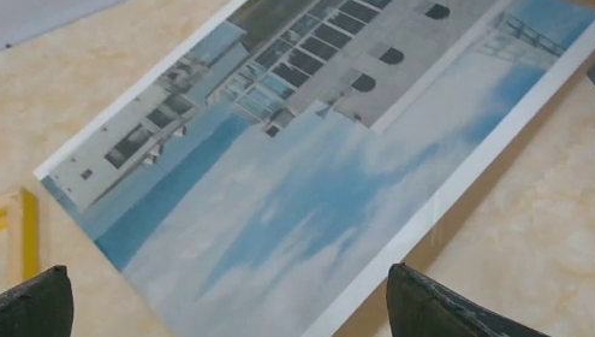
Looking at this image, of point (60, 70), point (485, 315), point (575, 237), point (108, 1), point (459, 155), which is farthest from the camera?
point (108, 1)

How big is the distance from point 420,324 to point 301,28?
0.40 metres

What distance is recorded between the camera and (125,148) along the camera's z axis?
1.462ft

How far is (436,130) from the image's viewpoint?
0.40 m

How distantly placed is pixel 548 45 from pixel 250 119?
23.8cm

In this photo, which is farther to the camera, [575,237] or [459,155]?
[459,155]

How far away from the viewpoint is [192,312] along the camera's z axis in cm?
35.1

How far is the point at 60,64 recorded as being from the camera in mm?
535

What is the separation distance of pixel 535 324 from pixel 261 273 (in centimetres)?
17.2

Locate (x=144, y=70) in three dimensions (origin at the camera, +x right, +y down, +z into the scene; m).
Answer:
(-0.150, -0.096, 0.504)

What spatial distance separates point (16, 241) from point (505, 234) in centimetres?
36.4

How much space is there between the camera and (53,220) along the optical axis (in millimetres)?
422

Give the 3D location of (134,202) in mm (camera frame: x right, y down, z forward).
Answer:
(-133, 28, 412)

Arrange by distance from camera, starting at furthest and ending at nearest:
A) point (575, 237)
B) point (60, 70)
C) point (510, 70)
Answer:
point (60, 70) > point (510, 70) > point (575, 237)

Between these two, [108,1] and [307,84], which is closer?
[307,84]

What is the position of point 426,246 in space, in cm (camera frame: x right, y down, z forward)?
(8.4, 5.2, 35.2)

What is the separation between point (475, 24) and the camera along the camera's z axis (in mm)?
451

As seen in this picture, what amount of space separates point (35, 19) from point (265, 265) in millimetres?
432

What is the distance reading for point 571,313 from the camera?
31.7cm

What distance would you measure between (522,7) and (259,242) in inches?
11.36

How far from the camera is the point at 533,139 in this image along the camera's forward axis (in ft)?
1.27

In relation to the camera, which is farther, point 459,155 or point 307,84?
point 307,84

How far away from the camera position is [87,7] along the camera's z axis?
0.59 meters
